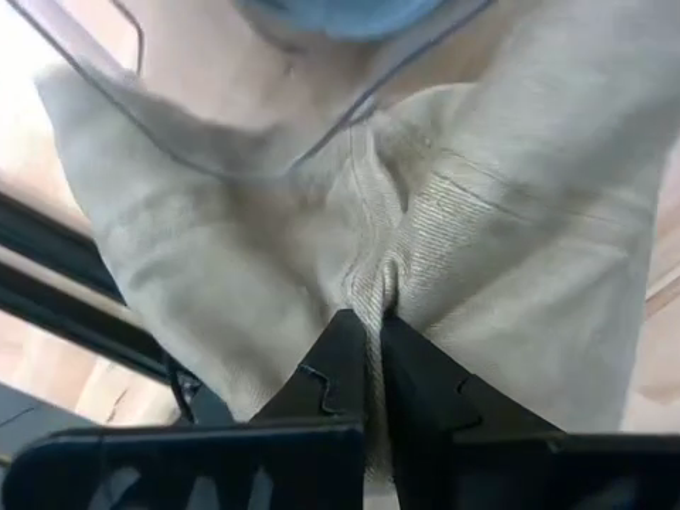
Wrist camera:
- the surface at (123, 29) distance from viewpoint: 215 millimeters
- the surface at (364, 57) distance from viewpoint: 214 millimeters
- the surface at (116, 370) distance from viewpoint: 329 millimeters
